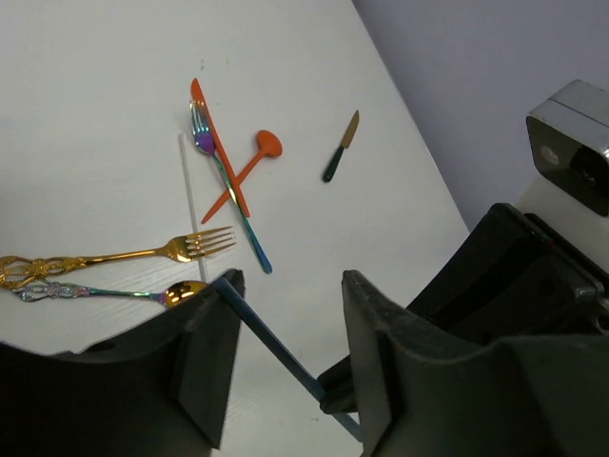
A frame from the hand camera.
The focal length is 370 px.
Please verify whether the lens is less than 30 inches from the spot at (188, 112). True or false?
True.
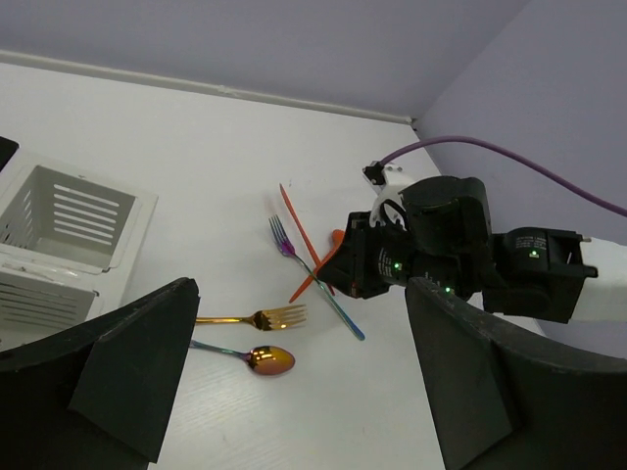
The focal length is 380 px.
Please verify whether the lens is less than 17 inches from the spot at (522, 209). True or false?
False.
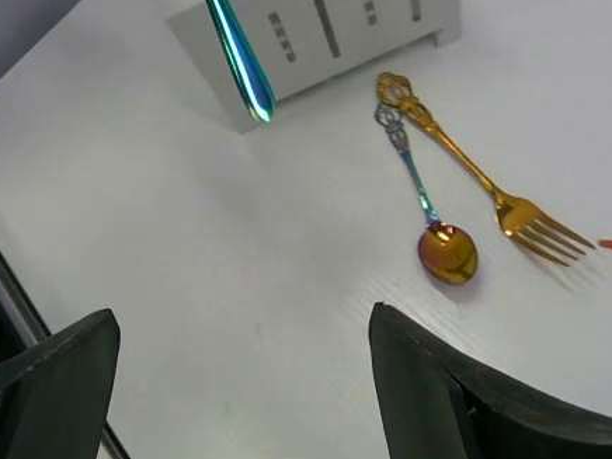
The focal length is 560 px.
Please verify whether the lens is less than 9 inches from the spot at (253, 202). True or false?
False.
